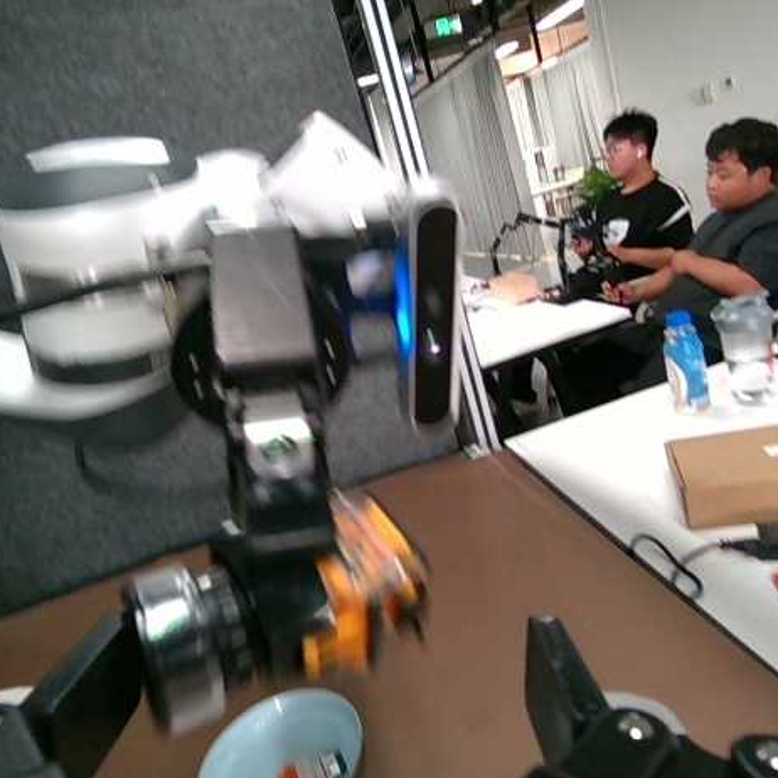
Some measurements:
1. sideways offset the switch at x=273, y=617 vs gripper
I'd say 2.4 centimetres to the left.
